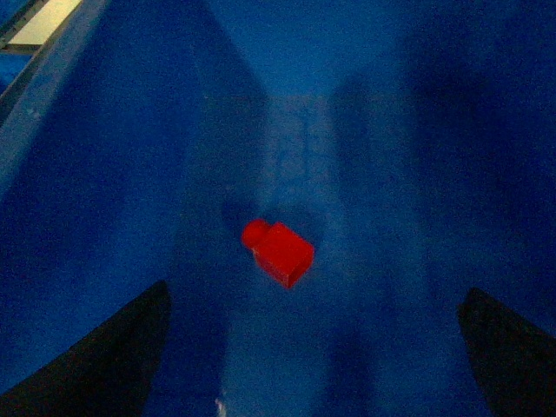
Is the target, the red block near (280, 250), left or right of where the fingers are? Going by the photo, left.
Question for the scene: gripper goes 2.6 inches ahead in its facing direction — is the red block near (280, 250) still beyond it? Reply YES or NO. YES.
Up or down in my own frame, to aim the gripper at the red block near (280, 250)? Move down.
